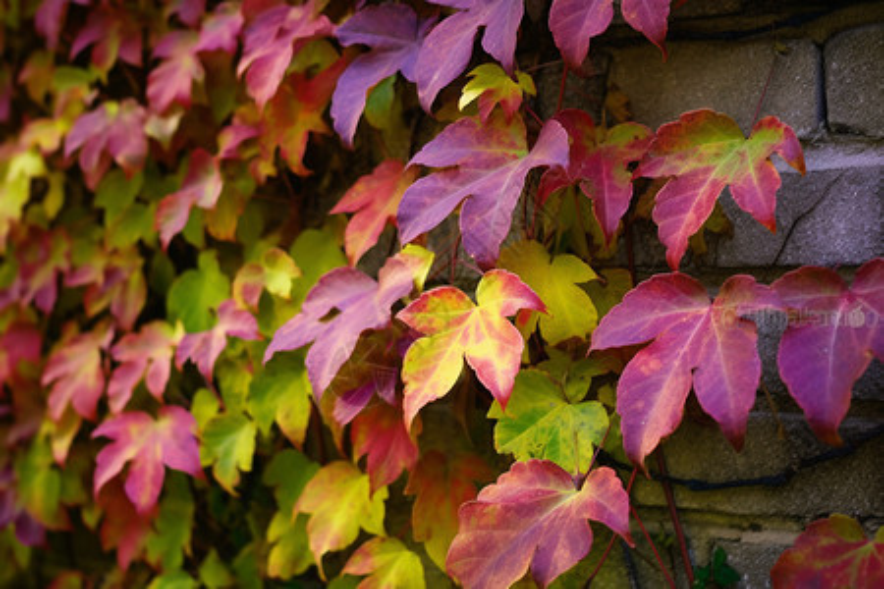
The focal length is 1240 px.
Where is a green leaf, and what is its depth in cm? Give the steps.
Position in the image: (549, 425)
Edge pixels: (492, 405), (600, 442)
Size in the image = √((600 - 492)² + (442 - 405)²) = 114 px
Real size ≈ 8.2 cm
Distance = focal length · real size / size in the image = 1240 · 8.2 / 114 = 89.2 cm
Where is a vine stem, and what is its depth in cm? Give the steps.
Position in the image: (674, 513)
Edge pixels: (659, 446), (692, 584)
Size in the image = √((692 - 659)² + (584 - 446)²) = 142 px
Real size ≈ 10.6 cm
Distance = focal length · real size / size in the image = 1240 · 10.6 / 142 = 92.6 cm
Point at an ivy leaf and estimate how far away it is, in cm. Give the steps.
Position in the image: (684, 356)
Edge pixels: (627, 454), (735, 275)
Size in the image = √((735 - 627)² + (454 - 275)²) = 209 px
Real size ≈ 13.3 cm
Distance = focal length · real size / size in the image = 1240 · 13.3 / 209 = 78.9 cm
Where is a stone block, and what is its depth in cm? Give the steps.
Position in the image: (721, 81)
Edge pixels: (611, 75), (820, 87)
Size in the image = √((820 - 611)² + (87 - 75)²) = 209 px
Real size ≈ 15.3 cm
Distance = focal length · real size / size in the image = 1240 · 15.3 / 209 = 90.8 cm
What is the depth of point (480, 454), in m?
1.010
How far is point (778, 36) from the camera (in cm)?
89.3
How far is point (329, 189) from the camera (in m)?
1.112
